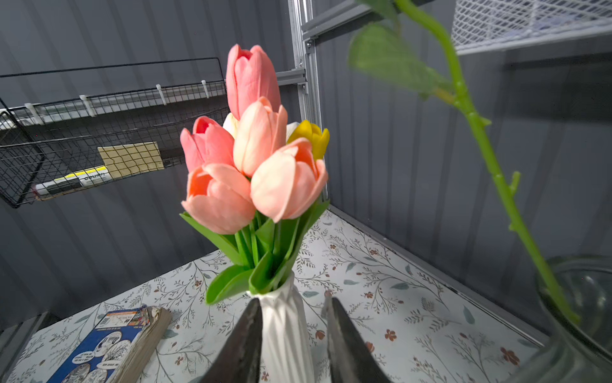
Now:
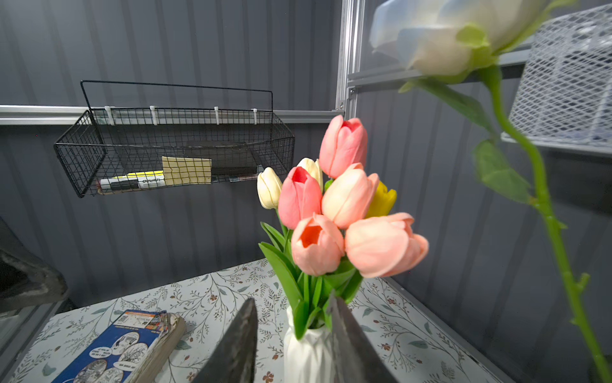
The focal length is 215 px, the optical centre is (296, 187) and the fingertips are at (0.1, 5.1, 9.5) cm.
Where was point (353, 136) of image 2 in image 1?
[251, 65]
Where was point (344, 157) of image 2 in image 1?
[247, 94]
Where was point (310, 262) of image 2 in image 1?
[204, 217]
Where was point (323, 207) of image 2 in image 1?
[233, 158]
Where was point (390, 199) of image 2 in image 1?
[321, 138]
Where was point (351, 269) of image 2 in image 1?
[266, 218]
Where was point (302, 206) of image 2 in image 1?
[208, 160]
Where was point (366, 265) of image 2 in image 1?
[268, 208]
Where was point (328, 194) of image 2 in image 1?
[235, 141]
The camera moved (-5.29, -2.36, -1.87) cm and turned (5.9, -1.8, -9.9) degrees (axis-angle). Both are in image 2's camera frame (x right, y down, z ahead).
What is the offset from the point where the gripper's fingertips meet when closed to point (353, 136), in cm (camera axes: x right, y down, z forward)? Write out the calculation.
Same point in image 1: (251, 65)
Lens distortion: small
Corrected for the turn = (251, 65) rotated by (-5.9, 1.8, 9.9) degrees = (279, 88)
Disparity in x = 279 - 353 = -74 px
Pixels from centre = 279 - 296 = -17 px
Depth = (focal length * move right - pixels from centre * move ahead) / disparity = (215 * (-5.29) - (-17) * (-1.87)) / (-74) = (-1137.35 - 31.79) / (-74) = -1169.14 / (-74) = 15.8 cm
Right of the camera: about 4.2 cm
Down from the camera: about -3.5 cm
From the fingertips = (right, down, depth) - fingertips = (4.2, -3.5, 15.8) - (0.1, 5.1, 9.5) = (4.1, -8.6, 6.3) cm
Is that point where the fingertips would close? no
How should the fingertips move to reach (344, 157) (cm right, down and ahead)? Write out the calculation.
Same point in image 1: (247, 94)
Lens distortion: small
Corrected for the turn = (247, 94) rotated by (-5.9, 1.8, 9.9) degrees = (270, 114)
Disparity in x = 270 - 344 = -74 px
Pixels from centre = 270 - 296 = -26 px
Depth = (focal length * move right - pixels from centre * move ahead) / disparity = (215 * (-5.29) - (-26) * (-1.87)) / (-74) = (-1137.35 - 48.62) / (-74) = -1185.97 / (-74) = 16.0 cm
Right of the camera = (x - centre x) * depth / focal length = (344 - 296) * 16.0 / 215 = 3.6 cm
Down from the camera = (y - centre y) * depth / focal length = (157 - 187) * 16.0 / 215 = -2.2 cm
From the fingertips = (right, down, depth) - fingertips = (3.6, -2.2, 16.0) - (0.1, 5.1, 9.5) = (3.5, -7.3, 6.5) cm
Is that point where the fingertips would close? no
